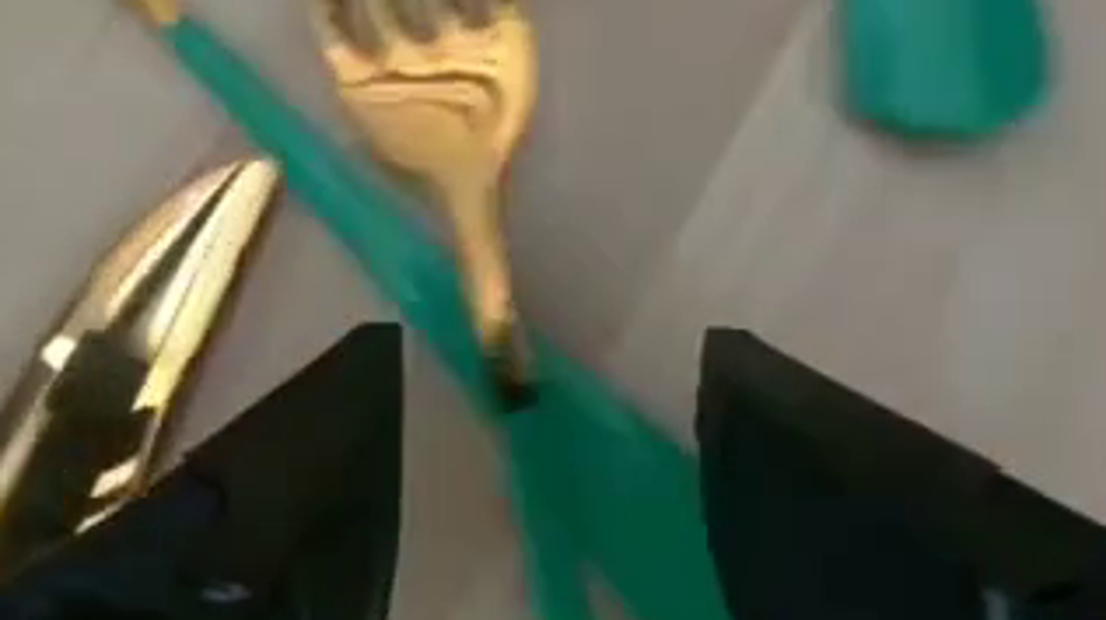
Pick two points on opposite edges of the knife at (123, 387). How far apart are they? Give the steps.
Physical size ≈ 1.7 cm
Edges: (42, 342), (170, 413)
Size in pixels = sqrt((170 - 42)^2 + (413 - 342)^2) = 146 px
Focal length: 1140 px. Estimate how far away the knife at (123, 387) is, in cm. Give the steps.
Depth = focal length * physical size / size in pixels = 1140 * 1.7 / 146 = 13.3 cm
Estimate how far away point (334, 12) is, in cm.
12.7
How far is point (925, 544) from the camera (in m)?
0.06
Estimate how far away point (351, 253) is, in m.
0.12
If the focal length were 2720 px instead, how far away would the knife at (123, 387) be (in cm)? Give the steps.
Depth = focal length * physical size / size in pixels = 2720 * 1.7 / 146 = 31.7 cm
